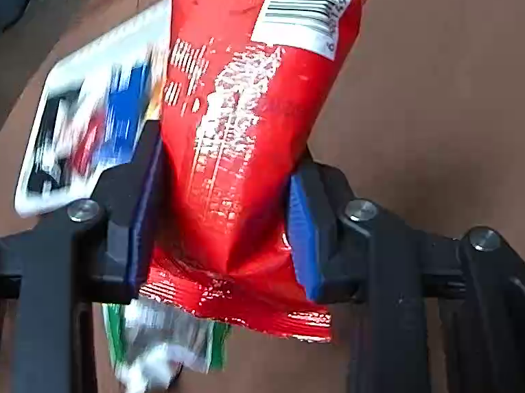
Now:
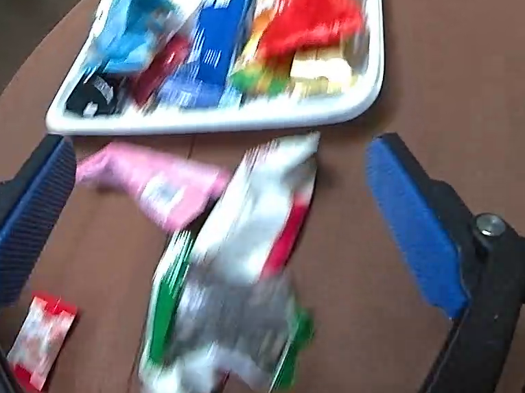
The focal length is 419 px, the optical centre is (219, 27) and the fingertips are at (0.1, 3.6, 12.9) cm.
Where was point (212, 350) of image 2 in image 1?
[163, 347]
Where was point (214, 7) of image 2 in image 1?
[118, 89]
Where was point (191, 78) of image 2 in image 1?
[112, 146]
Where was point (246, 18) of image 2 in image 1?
[144, 91]
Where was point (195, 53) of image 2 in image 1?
[110, 126]
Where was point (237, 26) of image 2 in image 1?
[137, 100]
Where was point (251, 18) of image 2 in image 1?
[149, 89]
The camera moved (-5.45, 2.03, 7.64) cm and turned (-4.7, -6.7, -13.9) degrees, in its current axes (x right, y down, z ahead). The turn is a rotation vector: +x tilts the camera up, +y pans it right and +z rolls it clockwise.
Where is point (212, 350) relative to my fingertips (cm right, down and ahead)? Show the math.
Same point in image 1: (163, 347)
Lens distortion: too large to triangulate
Estimated depth ≈ 14.8 cm
Right of the camera ≈ -0.3 cm
Down from the camera ≈ 14.6 cm
From the fingertips = (right, down, depth) - fingertips = (-0.3, 14.6, 14.8) - (0.1, 3.6, 12.9) = (-0.4, 11.0, 1.9) cm
Is that point where the fingertips would close? no
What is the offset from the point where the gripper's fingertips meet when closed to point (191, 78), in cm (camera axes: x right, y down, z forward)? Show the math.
Same point in image 1: (112, 146)
Lens distortion: too large to triangulate
Estimated depth ≈ 30.5 cm
Right of the camera = (x - centre x) * depth / focal length = (191 - 219) * 30.5 / 419 = -2.0 cm
Down from the camera = (y - centre y) * depth / focal length = (78 - 27) * 30.5 / 419 = 3.7 cm
From the fingertips = (right, down, depth) - fingertips = (-2.0, 3.7, 30.5) - (0.1, 3.6, 12.9) = (-2.1, 0.1, 17.6) cm
Is that point where the fingertips would close? no
